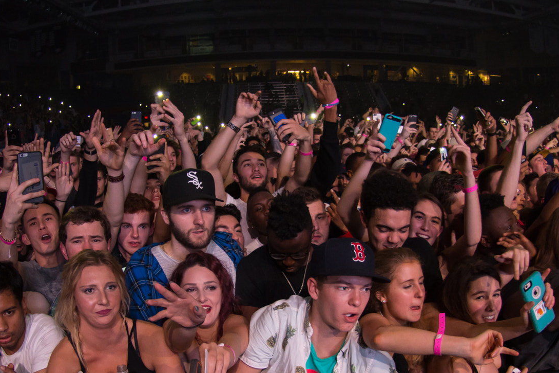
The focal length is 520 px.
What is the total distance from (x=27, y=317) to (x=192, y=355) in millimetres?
921

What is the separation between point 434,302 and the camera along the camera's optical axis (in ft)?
8.73

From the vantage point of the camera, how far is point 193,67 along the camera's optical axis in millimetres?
30348

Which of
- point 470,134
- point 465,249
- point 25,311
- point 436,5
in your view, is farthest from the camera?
point 436,5

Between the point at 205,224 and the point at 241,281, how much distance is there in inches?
13.9

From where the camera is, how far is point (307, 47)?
2875cm

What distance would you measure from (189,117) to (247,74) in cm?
713

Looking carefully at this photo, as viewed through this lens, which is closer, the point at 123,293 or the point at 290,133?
the point at 123,293

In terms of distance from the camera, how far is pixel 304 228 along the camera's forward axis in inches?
97.7

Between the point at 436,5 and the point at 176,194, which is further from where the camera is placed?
the point at 436,5

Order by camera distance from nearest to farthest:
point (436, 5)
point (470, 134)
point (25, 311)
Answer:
1. point (25, 311)
2. point (470, 134)
3. point (436, 5)

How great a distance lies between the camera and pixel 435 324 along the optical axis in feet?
7.21

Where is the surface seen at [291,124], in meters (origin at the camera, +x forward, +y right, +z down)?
(3.75, 0.08, -0.43)

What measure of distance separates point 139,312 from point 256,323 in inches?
29.5

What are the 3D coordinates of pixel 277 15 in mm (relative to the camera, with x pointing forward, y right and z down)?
(26969, -179, -8348)

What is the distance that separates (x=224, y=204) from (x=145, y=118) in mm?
15943

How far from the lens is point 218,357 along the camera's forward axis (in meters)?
1.75

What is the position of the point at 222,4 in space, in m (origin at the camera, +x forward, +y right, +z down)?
(26.11, -2.83, -8.65)

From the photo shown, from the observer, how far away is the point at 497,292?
228cm

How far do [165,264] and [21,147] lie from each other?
3082 millimetres

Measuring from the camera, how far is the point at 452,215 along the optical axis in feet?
12.7

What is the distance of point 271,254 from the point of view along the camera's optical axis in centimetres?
252

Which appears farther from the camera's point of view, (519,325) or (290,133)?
(290,133)
